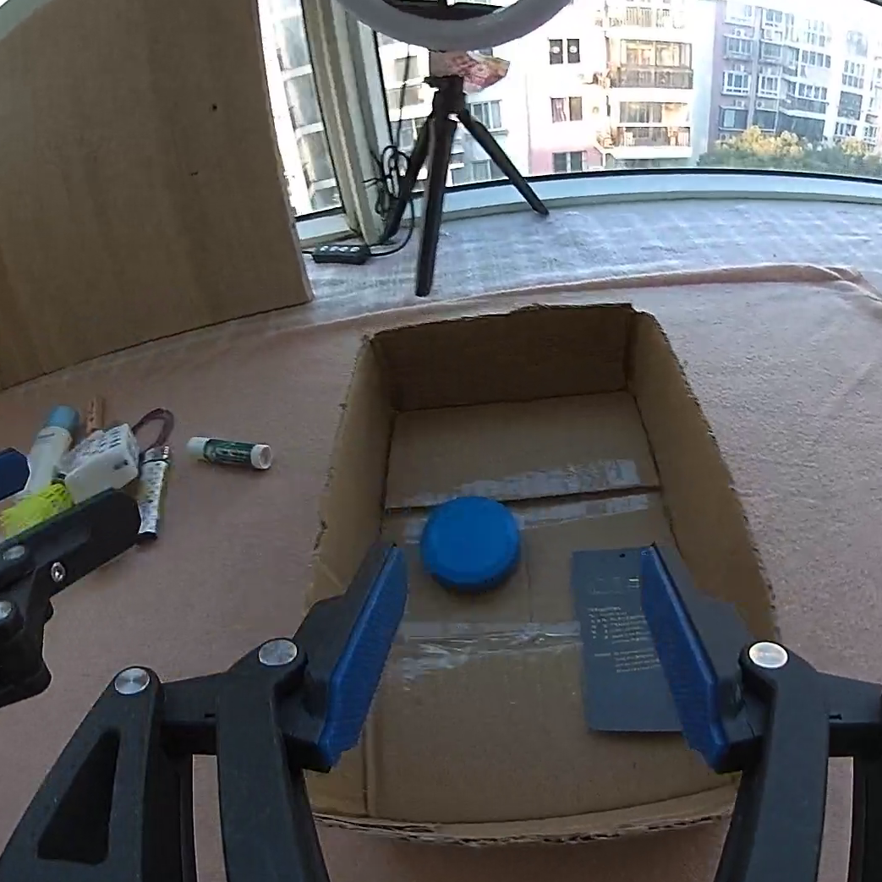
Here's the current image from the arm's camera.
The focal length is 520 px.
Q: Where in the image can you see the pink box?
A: I can't tell, because I don't see any pink box.
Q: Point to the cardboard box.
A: (697, 413)
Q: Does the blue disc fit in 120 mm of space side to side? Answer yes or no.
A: Yes.
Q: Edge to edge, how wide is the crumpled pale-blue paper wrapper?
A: The camera can't see the crumpled pale-blue paper wrapper from here.
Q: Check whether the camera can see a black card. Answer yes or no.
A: Yes.
